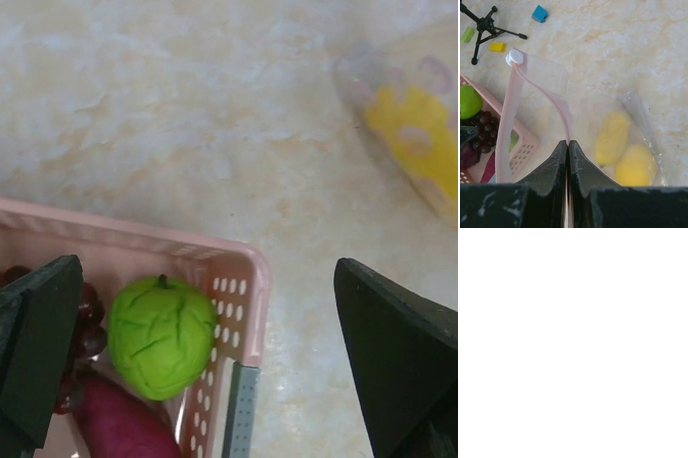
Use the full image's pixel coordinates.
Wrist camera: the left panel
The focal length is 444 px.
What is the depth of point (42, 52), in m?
0.312
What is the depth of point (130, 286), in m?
0.268
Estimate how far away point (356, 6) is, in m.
0.378
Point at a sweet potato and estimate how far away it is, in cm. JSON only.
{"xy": [122, 427], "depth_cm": 25.6}
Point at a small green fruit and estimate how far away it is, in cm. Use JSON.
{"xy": [160, 335], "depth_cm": 24.4}
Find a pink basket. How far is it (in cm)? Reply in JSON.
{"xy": [229, 295], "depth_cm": 27.0}
